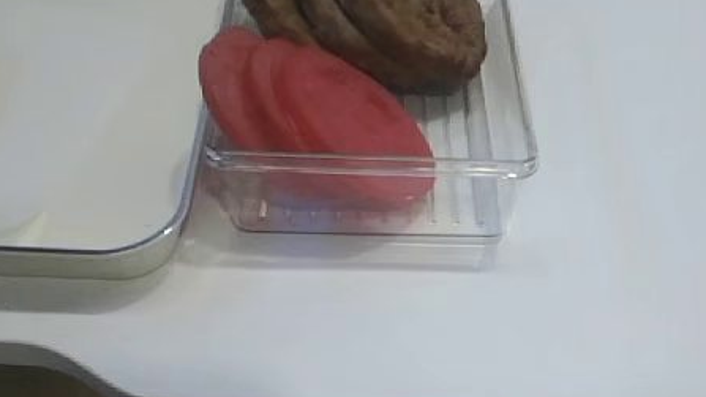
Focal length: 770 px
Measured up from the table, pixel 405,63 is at 3.3cm.
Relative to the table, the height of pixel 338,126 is 4.6cm.
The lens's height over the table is 26.4cm.
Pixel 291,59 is 5.3cm above the table.
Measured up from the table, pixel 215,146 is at 4.6cm.
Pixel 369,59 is 3.4cm above the table.
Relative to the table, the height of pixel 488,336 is 0.0cm.
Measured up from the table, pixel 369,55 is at 3.6cm.
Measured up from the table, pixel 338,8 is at 5.0cm.
